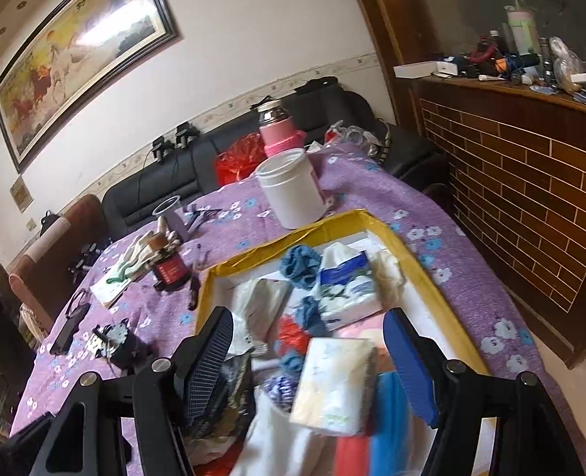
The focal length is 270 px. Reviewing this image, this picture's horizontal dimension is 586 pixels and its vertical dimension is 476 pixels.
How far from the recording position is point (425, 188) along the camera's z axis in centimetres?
108.1

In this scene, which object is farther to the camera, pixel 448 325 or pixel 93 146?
pixel 93 146

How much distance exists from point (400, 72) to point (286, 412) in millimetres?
1372

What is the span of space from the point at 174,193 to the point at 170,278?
50.17 inches

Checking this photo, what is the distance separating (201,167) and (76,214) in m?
1.014

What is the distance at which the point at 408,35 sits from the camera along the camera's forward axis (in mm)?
973

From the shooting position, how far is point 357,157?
51.5 cm

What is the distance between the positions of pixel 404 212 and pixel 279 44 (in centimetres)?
160.0

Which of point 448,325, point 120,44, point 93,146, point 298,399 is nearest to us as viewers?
point 298,399

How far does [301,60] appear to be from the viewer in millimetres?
1453

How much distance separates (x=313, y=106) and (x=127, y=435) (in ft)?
5.255

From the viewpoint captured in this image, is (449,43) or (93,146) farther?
(93,146)

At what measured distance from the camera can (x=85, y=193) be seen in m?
1.699

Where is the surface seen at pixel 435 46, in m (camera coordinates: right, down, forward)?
(0.706, -0.978, 0.980)

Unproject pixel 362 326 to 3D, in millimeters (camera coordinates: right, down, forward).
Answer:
(59, 76, 219)

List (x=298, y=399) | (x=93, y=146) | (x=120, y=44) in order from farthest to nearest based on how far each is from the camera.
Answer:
(x=93, y=146) > (x=120, y=44) > (x=298, y=399)

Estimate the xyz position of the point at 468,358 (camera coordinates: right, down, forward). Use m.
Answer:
(0.125, 0.087, 0.151)

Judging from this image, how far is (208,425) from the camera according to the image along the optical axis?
0.162 meters

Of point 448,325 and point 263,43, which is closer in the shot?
point 448,325

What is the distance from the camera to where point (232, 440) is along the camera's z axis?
0.494ft

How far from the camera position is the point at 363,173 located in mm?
450

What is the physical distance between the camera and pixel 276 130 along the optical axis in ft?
1.626

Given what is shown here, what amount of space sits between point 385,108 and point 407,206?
5.277 feet
